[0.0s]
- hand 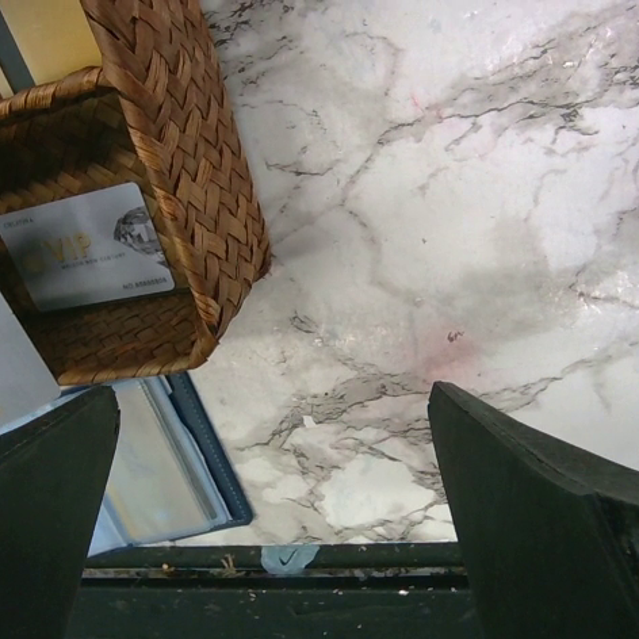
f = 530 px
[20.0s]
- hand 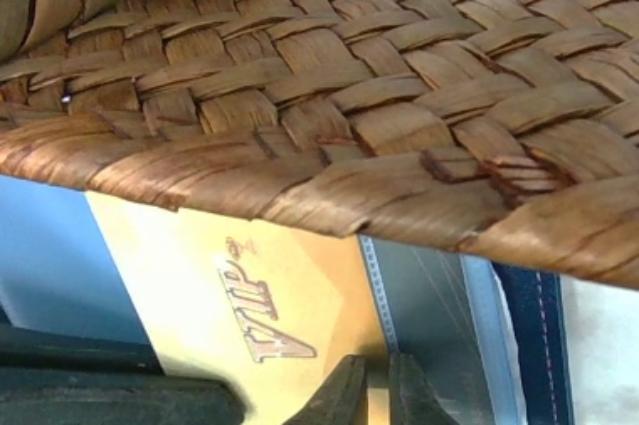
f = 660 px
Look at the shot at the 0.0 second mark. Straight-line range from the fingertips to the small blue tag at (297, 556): eight inches.
